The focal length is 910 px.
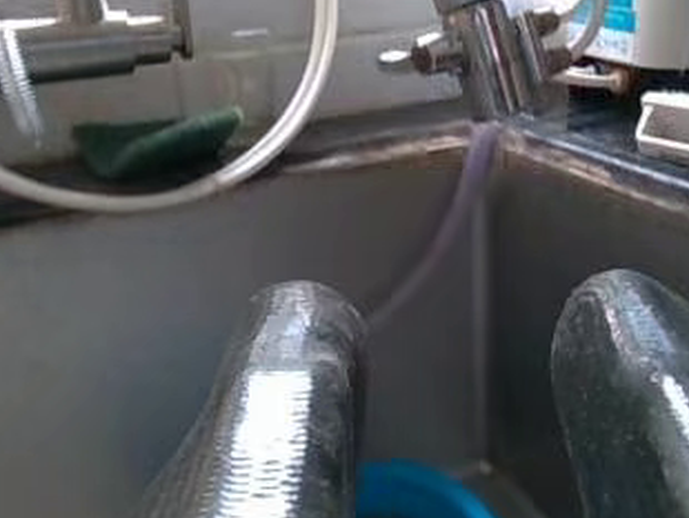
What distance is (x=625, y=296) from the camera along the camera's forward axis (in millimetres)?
92

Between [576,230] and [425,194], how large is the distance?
99mm

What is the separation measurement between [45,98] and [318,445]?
1.347 ft

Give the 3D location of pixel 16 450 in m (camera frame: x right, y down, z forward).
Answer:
(-0.164, 0.096, 0.453)

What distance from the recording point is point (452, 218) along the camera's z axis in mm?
507

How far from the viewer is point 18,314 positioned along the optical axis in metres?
0.436

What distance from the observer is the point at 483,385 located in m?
0.543

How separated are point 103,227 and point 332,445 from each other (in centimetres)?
38.8

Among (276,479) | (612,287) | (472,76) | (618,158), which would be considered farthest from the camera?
(618,158)

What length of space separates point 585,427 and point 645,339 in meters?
0.014

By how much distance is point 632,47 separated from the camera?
0.460 meters

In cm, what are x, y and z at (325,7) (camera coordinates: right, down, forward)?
(-1.0, -13.8, 49.5)

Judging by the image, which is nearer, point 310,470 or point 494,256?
point 310,470

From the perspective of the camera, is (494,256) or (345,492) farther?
(494,256)

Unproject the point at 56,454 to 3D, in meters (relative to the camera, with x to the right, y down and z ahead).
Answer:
(-0.147, 0.101, 0.462)

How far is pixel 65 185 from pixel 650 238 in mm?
268

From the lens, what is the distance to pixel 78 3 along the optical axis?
42.6cm

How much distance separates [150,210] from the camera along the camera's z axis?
1.461ft

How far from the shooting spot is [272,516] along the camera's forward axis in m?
0.061

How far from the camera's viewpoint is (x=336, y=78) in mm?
512

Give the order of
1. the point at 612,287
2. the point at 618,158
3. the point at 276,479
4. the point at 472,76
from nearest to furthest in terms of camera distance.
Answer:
the point at 276,479 → the point at 612,287 → the point at 472,76 → the point at 618,158

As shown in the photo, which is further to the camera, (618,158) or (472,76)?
(618,158)
